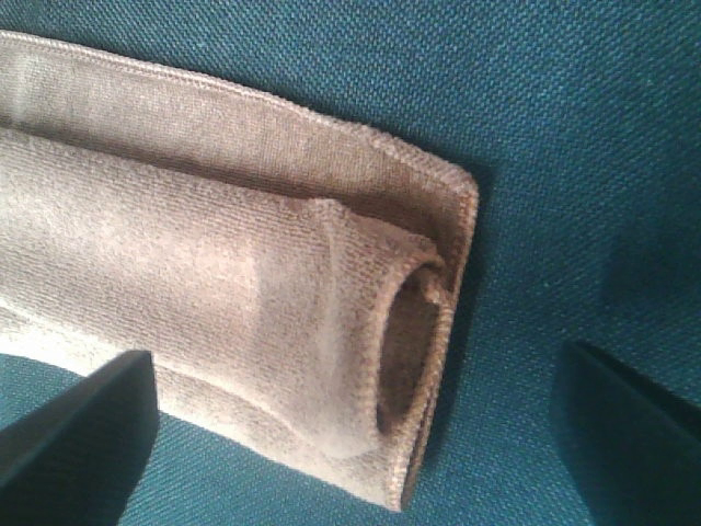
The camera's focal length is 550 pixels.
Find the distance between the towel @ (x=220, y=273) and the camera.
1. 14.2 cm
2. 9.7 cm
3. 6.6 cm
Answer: 1
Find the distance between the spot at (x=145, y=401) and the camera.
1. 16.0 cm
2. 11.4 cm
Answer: 2
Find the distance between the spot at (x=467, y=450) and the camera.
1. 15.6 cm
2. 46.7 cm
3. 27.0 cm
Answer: 1
